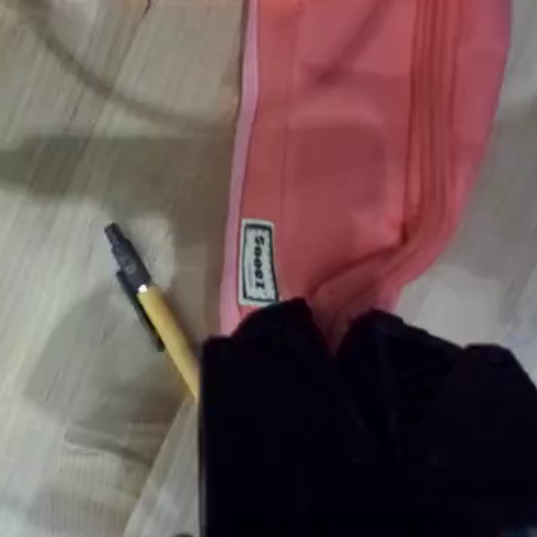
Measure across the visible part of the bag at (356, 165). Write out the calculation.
True size: about 8.9 cm
Edges: (235, 153), (472, 177)
Size in pixels = sqrt((472 - 235)^2 + (177 - 153)^2) = 238 px
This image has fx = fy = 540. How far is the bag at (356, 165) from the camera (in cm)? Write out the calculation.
Distance from the camera = focal length * true size / size in pixels = 540 * 8.9 / 238 = 20.2 cm
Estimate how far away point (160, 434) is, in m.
0.267
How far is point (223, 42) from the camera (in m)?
0.255
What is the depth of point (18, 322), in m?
0.258
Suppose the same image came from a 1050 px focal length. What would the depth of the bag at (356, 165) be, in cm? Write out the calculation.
Distance from the camera = focal length * true size / size in pixels = 1050 * 8.9 / 238 = 39.3 cm
